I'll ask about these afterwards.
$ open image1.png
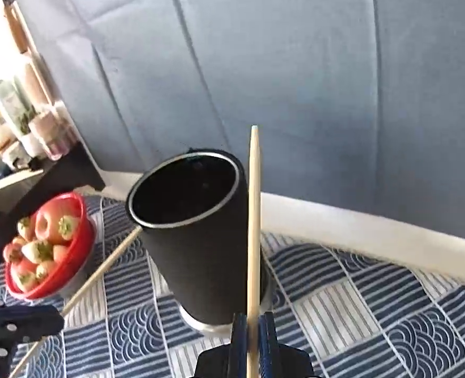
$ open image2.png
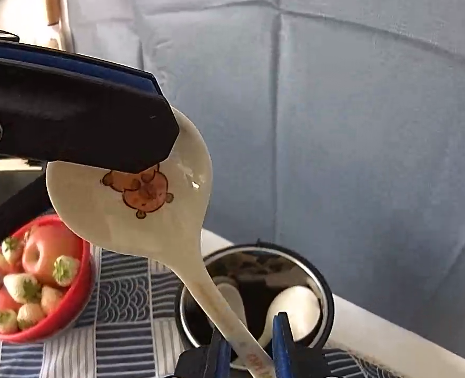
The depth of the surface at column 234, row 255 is 238mm.
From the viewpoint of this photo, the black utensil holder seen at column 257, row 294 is 248mm away.
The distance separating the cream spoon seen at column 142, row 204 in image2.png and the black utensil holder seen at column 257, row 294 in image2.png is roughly 188mm.
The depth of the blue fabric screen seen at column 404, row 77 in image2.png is 209mm.
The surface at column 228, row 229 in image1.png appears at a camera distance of 251mm.
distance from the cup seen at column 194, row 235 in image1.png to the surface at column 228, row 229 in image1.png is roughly 27mm
